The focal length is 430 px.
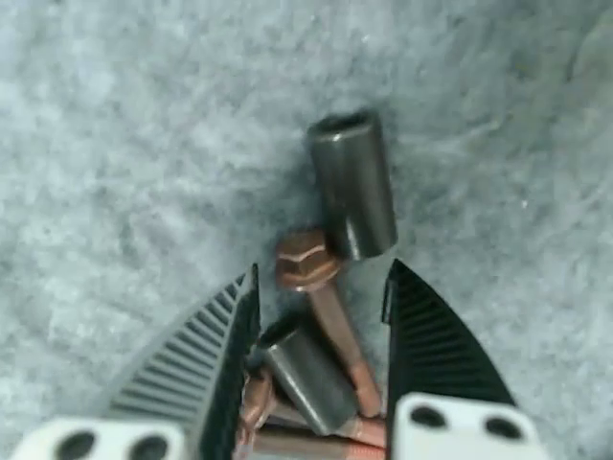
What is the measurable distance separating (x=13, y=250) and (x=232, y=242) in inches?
2.78

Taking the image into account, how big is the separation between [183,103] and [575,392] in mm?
170

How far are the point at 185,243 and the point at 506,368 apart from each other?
0.121 m

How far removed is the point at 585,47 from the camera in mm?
112

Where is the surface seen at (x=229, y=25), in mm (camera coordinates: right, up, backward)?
(-18, 51, -110)

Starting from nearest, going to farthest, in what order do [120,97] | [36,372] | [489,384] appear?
[489,384] < [120,97] < [36,372]

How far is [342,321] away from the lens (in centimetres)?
13.4

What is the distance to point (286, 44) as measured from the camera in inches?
4.37

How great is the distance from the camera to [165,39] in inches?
4.38

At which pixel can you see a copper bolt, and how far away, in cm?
(309, 262), 12.2 cm

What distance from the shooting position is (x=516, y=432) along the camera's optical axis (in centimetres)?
7.2

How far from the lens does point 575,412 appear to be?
0.544 ft

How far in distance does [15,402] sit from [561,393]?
0.210 metres

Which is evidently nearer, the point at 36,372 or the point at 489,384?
the point at 489,384

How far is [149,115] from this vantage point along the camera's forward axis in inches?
4.68

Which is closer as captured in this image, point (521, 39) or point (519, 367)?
point (521, 39)

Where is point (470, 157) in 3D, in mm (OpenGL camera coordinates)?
(49, 20, -125)

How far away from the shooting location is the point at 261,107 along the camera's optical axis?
11.7 cm
